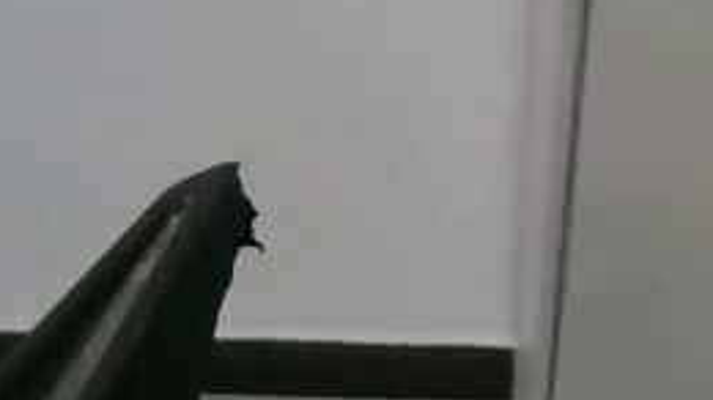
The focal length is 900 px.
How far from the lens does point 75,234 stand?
2.264ft

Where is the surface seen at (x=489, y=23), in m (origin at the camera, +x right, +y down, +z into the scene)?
(0.085, -0.112, 0.566)

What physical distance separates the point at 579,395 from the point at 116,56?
0.369 metres

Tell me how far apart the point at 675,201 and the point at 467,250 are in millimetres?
297

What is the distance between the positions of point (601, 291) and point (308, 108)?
277mm

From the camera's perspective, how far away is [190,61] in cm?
60.8

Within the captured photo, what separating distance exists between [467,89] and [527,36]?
53 millimetres

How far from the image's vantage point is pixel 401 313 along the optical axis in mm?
697

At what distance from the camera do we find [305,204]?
2.145 feet

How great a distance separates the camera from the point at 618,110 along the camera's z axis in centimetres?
34.9

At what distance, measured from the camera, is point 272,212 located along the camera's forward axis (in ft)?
2.164

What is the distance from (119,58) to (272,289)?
200 mm

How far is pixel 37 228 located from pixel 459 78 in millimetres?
327

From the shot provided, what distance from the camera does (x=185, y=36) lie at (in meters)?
0.600

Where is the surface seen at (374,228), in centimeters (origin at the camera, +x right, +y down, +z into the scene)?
(1.4, 2.1, 65.9)

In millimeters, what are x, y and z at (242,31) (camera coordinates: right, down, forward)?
(-70, -107, 594)

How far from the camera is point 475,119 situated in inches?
23.72

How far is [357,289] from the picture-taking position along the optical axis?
68.9cm
